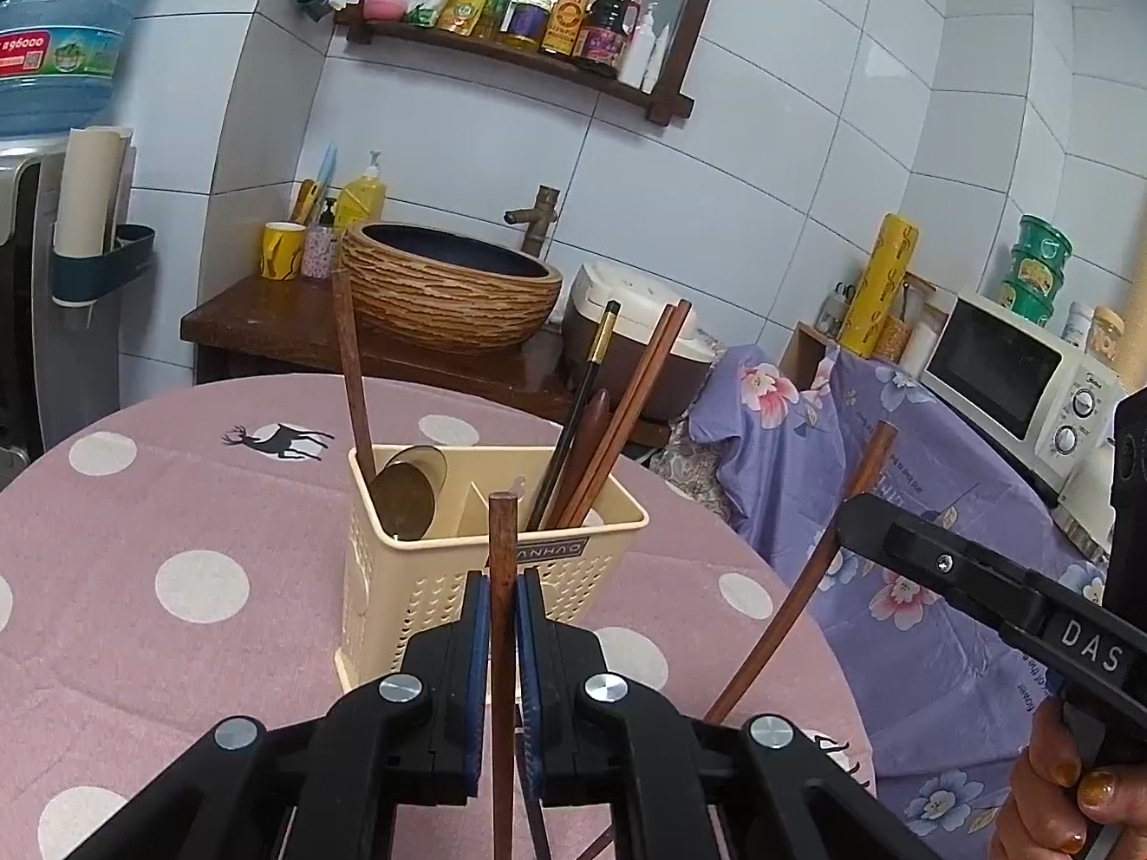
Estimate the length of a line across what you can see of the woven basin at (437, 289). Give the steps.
Physical size ≈ 33.2 cm
Edge pixels: (343, 264), (546, 318)
Apparent size = √((546 − 343)² + (318 − 264)²) = 210 px
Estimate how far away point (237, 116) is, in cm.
63.0
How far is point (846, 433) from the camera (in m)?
0.976
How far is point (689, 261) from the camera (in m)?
1.138
